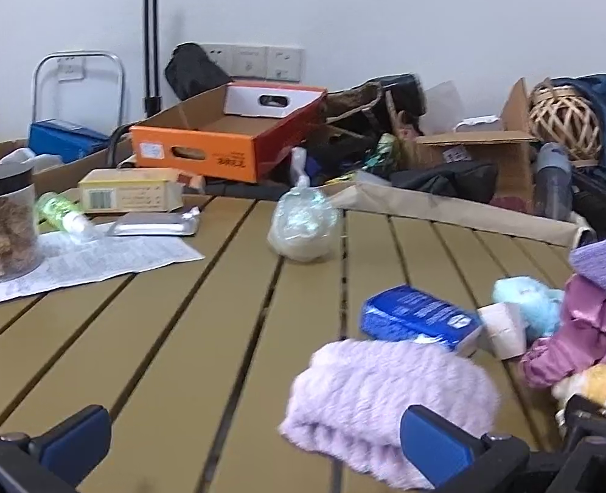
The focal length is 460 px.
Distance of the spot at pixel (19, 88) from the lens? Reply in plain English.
Roughly 111.7 cm.
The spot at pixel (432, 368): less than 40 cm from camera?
Yes
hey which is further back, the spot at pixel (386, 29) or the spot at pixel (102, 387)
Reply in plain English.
The spot at pixel (386, 29) is more distant.
